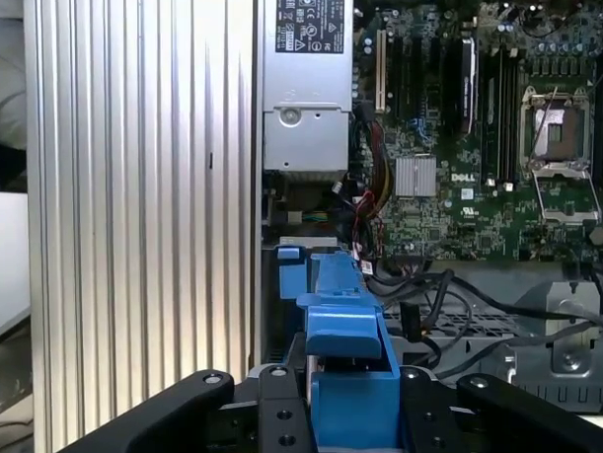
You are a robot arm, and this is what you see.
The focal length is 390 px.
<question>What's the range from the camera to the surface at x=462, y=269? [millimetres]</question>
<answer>445</answer>
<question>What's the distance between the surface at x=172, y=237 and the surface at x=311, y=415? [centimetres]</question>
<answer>38.3</answer>
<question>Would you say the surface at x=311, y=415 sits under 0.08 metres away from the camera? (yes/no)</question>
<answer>no</answer>
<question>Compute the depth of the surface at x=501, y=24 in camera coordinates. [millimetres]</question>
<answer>415</answer>
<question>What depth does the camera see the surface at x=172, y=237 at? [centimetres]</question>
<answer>45.4</answer>
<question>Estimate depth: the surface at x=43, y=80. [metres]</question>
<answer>0.453</answer>
